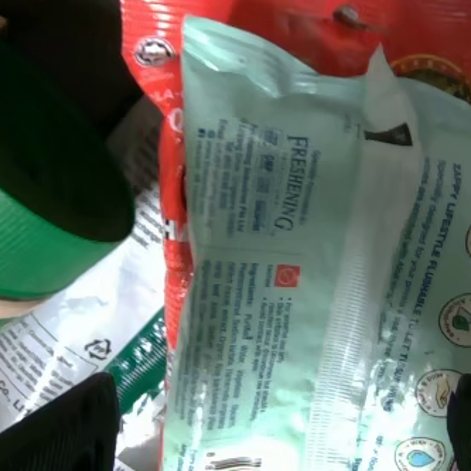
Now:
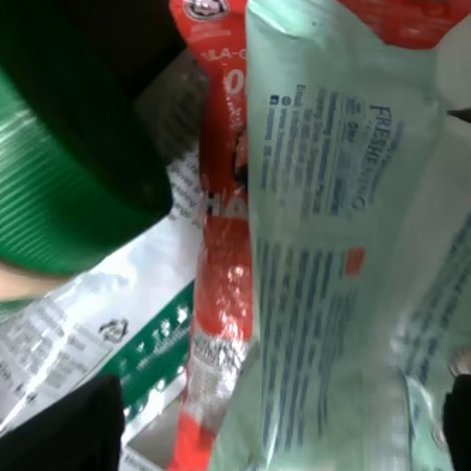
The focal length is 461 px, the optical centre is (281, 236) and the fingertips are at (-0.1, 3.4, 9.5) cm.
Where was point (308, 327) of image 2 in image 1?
[238, 329]
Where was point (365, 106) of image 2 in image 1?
[283, 137]
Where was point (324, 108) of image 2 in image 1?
[244, 140]
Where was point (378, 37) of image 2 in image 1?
[311, 68]
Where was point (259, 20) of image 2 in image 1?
[195, 61]
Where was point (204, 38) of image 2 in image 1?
[151, 82]
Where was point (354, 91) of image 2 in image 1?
[277, 122]
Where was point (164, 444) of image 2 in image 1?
[152, 458]
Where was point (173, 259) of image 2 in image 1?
[146, 281]
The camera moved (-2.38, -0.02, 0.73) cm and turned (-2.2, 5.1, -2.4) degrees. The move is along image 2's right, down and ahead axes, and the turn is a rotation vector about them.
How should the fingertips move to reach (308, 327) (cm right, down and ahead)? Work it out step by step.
In image 1: (238, 329)
Lens distortion: small
Without the rotation = (238, 329) rotated by (2.2, -5.1, 2.4) degrees = (193, 309)
Shift in x = 193 − 308 = -115 px
Pixels from centre = 193 − 281 = -88 px
Depth = (focal length × move right − pixels from centre × move ahead) / shift = (461 × (-2.38) − (-88) × 0.73) / (-115) = (-1097.18 − (-64.24)) / (-115) = -1032.94 / (-115) = 9.0 cm
Right of the camera = (x − centre x) × depth / focal length = (308 − 281) × 9.0 / 461 = 0.5 cm
Down from the camera = (y − centre y) × depth / focal length = (327 − 236) × 9.0 / 461 = 1.8 cm
Offset = (right, down, depth) − fingertips = (0.5, 1.8, 9.0) − (-0.1, 3.4, 9.5) = (0.6, -1.6, -0.5) cm
Is that point where the fingertips would close? maybe
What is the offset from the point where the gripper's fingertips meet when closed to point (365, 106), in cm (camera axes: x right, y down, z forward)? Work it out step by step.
In image 1: (283, 137)
Lens distortion: small
Without the rotation = (283, 137) rotated by (2.2, -5.1, 2.4) degrees = (246, 117)
Shift in x = 246 − 365 = -119 px
Pixels from centre = 246 − 281 = -35 px
Depth = (focal length × move right − pixels from centre × move ahead) / shift = (461 × (-2.38) − (-35) × 0.73) / (-119) = (-1097.18 − (-25.55)) / (-119) = -1071.63 / (-119) = 9.0 cm
Right of the camera = (x − centre x) × depth / focal length = (365 − 281) × 9.0 / 461 = 1.6 cm
Down from the camera = (y − centre y) × depth / focal length = (106 − 236) × 9.0 / 461 = -2.5 cm
Offset = (right, down, depth) − fingertips = (1.6, -2.5, 9.0) − (-0.1, 3.4, 9.5) = (1.7, -5.9, -0.5) cm
Is that point where the fingertips would close? no
